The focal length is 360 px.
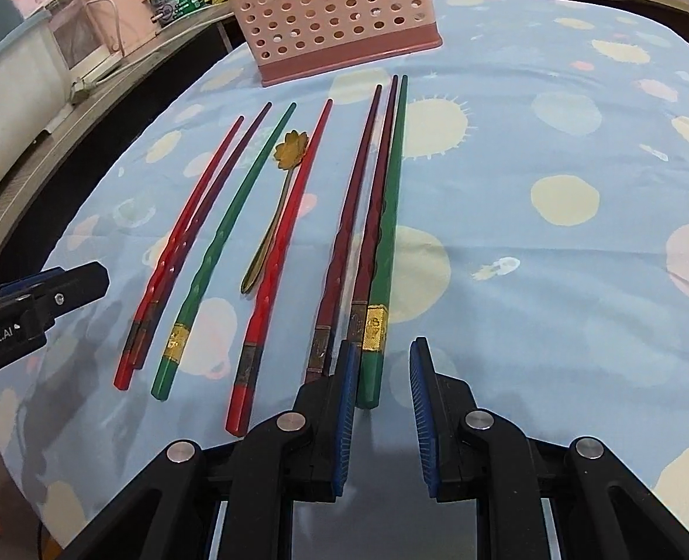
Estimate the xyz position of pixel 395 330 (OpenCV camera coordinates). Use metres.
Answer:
(0.020, 0.020, 0.141)

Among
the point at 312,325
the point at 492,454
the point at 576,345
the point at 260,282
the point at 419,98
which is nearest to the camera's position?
the point at 492,454

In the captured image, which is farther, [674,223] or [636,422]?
[674,223]

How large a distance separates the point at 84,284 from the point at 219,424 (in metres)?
0.097

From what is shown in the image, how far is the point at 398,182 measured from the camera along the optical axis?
18.5 cm

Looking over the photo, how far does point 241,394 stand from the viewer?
0.141m

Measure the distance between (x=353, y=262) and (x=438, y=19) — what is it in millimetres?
351

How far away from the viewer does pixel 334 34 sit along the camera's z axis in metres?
0.279

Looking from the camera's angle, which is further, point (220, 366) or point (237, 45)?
point (237, 45)

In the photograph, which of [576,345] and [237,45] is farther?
[237,45]

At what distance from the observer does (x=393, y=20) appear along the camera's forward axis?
0.265m

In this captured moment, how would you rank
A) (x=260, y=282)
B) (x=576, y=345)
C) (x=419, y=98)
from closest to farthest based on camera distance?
(x=576, y=345) < (x=260, y=282) < (x=419, y=98)

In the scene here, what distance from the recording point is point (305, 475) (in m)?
0.069

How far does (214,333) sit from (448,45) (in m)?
0.307

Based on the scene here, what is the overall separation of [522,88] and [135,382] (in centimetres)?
30.3

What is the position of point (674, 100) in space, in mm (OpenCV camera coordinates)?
(247, -135, 161)

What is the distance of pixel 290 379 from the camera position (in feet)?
0.467

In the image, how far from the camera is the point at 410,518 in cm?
10.0

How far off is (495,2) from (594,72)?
250mm

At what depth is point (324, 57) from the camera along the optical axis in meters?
0.298

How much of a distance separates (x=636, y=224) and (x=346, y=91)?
230 mm

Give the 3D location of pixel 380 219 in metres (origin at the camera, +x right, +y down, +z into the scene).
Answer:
(0.017, -0.029, 0.174)

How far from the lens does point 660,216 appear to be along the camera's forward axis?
12.3 centimetres
